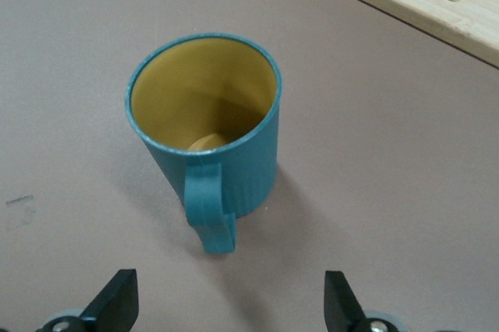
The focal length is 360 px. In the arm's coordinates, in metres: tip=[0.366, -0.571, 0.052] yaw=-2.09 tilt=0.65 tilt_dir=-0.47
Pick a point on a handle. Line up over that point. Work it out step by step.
Handle: at (214, 226)
Where the gripper would land: (241, 315)
Gap right in the image ≈ -0.008 m
Gap up in the image ≈ 0.031 m
Image right, in the arm's axes = (cos(yaw), sin(yaw)) = (cos(-2.09), sin(-2.09)) = (-0.496, -0.868)
Image up, in the arm's axes = (-sin(yaw), cos(yaw)) = (0.868, -0.496)
Move = gap right × image right + gap up × image up = -0.008 × (-0.496, -0.868) + 0.031 × (0.868, -0.496) = (0.031, -0.008) m
New position = tip + move = (0.366, -0.571) + (0.031, -0.008) = (0.397, -0.579) m
Distance to move = √(0.031² + (-0.008)²) = 0.032 m
Lined up before moving (within 0.02 m)? 0.032 ≥ 0.02, so no
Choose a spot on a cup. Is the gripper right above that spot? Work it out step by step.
Cup: at (204, 95)
Where the gripper would land: (241, 315)
Gap right in the image ≈ -0.021 m
Gap up in the image ≈ 0.134 m
Image right, in the arm's axes = (cos(yaw), sin(yaw)) = (cos(-2.09), sin(-2.09)) = (-0.496, -0.868)
Image up, in the arm's axes = (-sin(yaw), cos(yaw)) = (0.868, -0.496)
Move = gap right × image right + gap up × image up = -0.021 × (-0.496, -0.868) + 0.134 × (0.868, -0.496) = (0.127, -0.048) m
New position = tip + move = (0.366, -0.571) + (0.127, -0.048) = (0.493, -0.619) m
Distance to move = √(0.127² + (-0.048)²) = 0.136 m
Lined up (within 0.02 m)? 0.136 ≥ 0.02, so no
